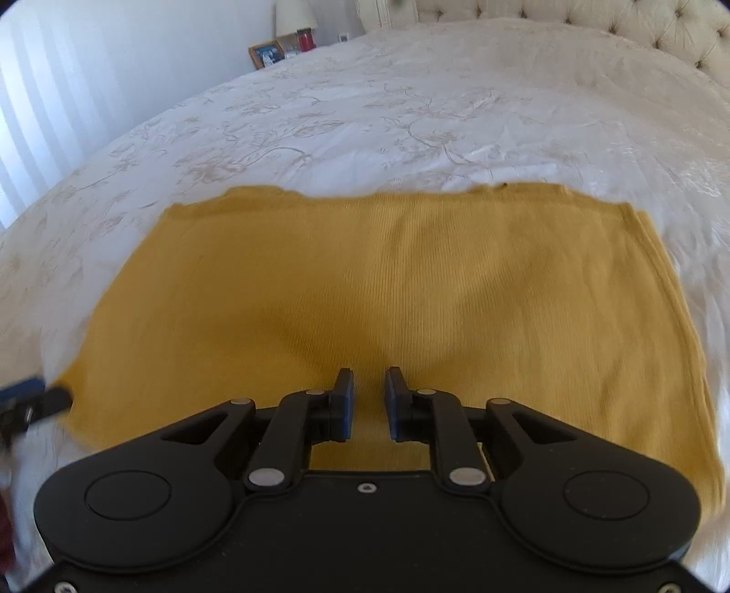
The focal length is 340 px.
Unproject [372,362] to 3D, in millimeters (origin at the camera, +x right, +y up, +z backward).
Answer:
(2, -28, -152)

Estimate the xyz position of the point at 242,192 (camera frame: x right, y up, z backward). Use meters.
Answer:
(-0.114, 0.097, -0.282)

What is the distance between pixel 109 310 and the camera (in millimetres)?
207

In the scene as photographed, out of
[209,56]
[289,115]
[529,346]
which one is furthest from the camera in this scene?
[209,56]

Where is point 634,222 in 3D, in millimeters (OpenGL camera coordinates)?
(196, 57, -189)

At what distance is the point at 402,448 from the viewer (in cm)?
12.3

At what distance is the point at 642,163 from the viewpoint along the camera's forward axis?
25.5cm

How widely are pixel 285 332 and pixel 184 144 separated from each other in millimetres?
455

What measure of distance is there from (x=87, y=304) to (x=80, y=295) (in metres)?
0.030

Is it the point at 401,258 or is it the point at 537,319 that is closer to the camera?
the point at 537,319

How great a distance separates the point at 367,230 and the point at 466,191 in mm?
85

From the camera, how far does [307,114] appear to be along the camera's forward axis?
0.420 m

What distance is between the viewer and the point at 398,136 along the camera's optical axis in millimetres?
323

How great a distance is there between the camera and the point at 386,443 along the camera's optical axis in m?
0.126

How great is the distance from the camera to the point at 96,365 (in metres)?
0.174

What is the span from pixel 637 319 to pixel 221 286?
0.813 ft

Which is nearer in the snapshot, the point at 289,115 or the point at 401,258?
the point at 401,258

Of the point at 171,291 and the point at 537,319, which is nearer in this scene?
the point at 537,319

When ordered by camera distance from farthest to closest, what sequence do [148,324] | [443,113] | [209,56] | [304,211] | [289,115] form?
[209,56] > [289,115] > [443,113] > [304,211] > [148,324]

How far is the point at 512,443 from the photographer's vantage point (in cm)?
6.7

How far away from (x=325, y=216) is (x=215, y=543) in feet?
0.722

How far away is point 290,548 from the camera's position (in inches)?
1.57

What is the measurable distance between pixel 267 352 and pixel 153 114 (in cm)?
145.3
